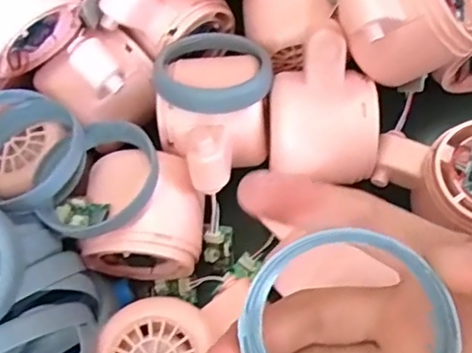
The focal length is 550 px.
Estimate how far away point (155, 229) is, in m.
0.247
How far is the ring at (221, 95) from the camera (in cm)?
27.5
